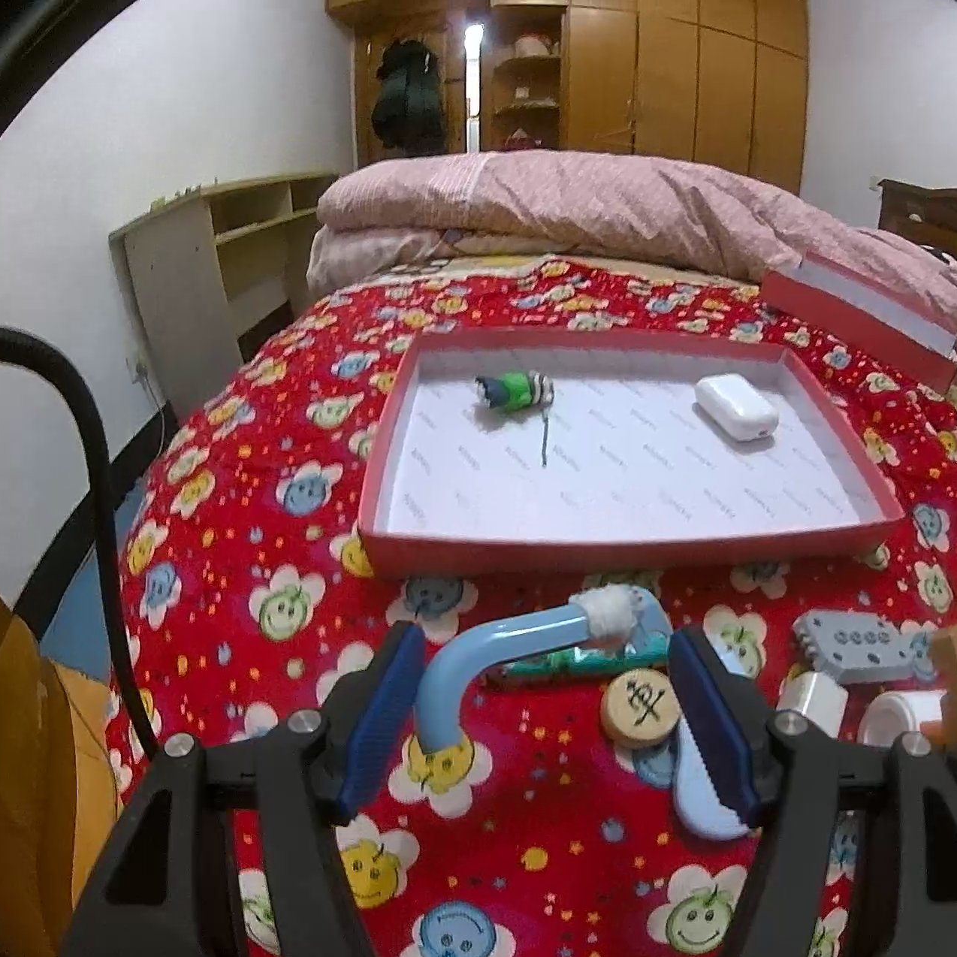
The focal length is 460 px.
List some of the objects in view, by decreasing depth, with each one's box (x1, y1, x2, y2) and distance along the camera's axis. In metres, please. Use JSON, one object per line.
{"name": "red shallow box", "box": [358, 328, 904, 577], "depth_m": 0.251}
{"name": "gray plastic remote", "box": [793, 610, 915, 685], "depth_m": 0.164}
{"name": "blue curved plastic handle", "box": [414, 605, 590, 754], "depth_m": 0.105}

